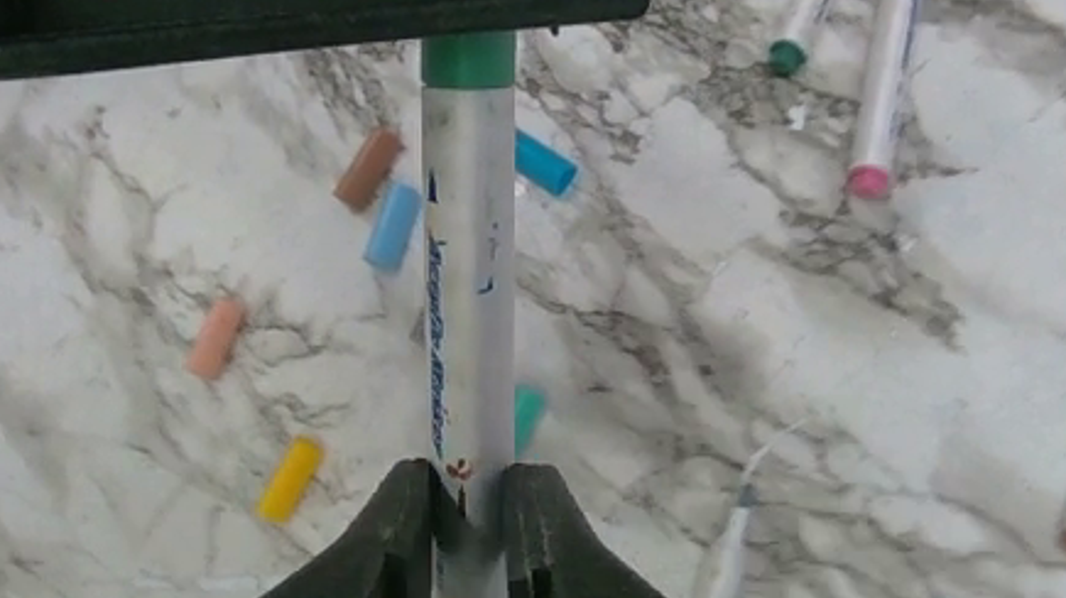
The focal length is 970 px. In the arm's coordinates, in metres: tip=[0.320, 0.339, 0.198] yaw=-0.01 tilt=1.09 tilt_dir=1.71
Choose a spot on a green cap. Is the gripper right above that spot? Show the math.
Green cap: pixel (474, 60)
Going straight down, the gripper lands at: (475, 478)
Error right in the image ≈ 0.008 m
Error up in the image ≈ 0.055 m
Image right, in the arm's axes = (cos(yaw), sin(yaw)) = (cos(-0.01), sin(-0.01)) = (1.000, -0.010)
Image up, in the arm's axes = (-sin(yaw), cos(yaw)) = (0.010, 1.000)
Move = error right · image right + error up · image up = 0.008 · (1.000, -0.010) + 0.055 · (0.010, 1.000) = (0.009, 0.055) m
Goal = tip + move = (0.320, 0.339) + (0.009, 0.055) = (0.329, 0.394) m
Distance to move = √(0.009² + 0.055²) = 0.056 m
Lined up (within 0.02 m)? 0.056 ≥ 0.02, so no
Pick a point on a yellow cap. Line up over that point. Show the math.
Yellow cap: pixel (283, 491)
Going straight down, the gripper lands at: (475, 478)
Error right in the image ≈ -0.125 m
Error up in the image ≈ 0.010 m
Image right, in the arm's axes = (cos(yaw), sin(yaw)) = (cos(-0.01), sin(-0.01)) = (1.000, -0.010)
Image up, in the arm's axes = (-sin(yaw), cos(yaw)) = (0.010, 1.000)
Move = error right · image right + error up · image up = -0.125 · (1.000, -0.010) + 0.010 · (0.010, 1.000) = (-0.125, 0.011) m
Goal = tip + move = (0.320, 0.339) + (-0.125, 0.011) = (0.195, 0.350) m
Distance to move = √((-0.125)² + 0.011²) = 0.125 m
Already lined up (within 0.02 m)? 0.125 ≥ 0.02, so no
